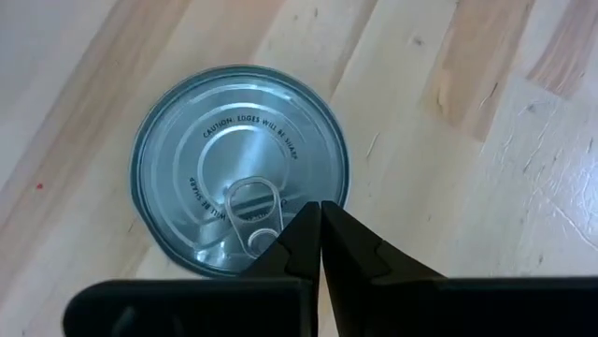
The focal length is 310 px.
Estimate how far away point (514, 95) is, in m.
0.173
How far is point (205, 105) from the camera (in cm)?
12.6
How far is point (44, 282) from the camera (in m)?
0.134
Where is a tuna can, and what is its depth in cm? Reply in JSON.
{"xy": [239, 157], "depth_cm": 12.8}
